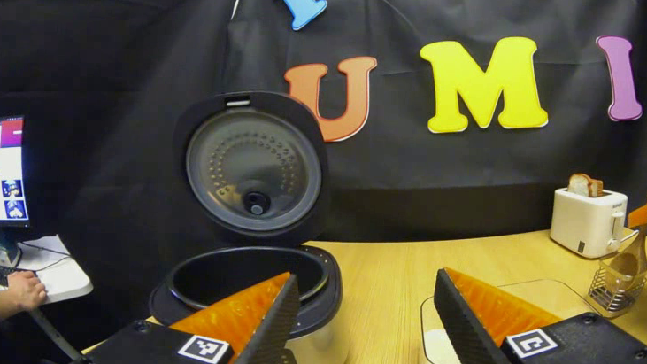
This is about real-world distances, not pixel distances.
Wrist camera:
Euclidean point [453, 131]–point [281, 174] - 48 centimetres
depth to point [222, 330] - 9 centimetres
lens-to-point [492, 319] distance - 8 centimetres
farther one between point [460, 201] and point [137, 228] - Point [137, 228]
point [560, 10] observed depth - 42 centimetres
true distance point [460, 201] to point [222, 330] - 69 centimetres
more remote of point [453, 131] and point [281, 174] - Point [453, 131]
